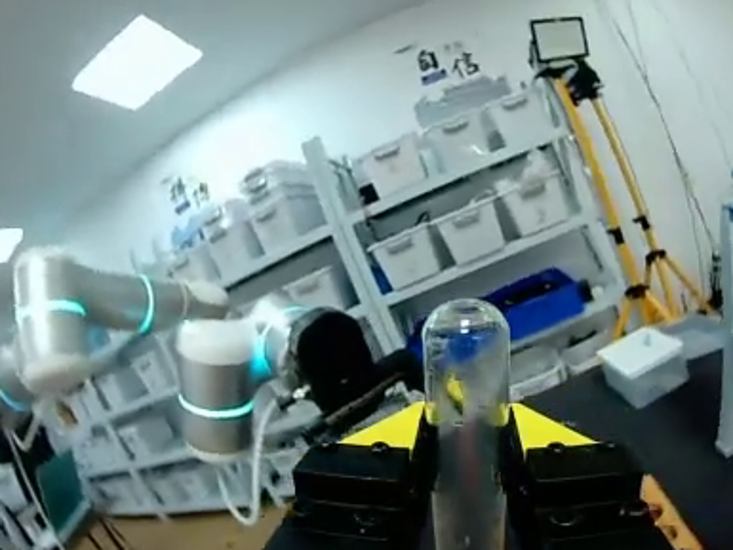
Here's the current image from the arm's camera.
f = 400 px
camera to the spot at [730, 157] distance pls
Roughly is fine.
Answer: 1.8 meters
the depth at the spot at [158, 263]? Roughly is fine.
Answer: 2.2 meters
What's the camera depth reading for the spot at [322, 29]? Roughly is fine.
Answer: 2.3 meters
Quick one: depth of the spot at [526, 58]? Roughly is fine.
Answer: 2.1 meters
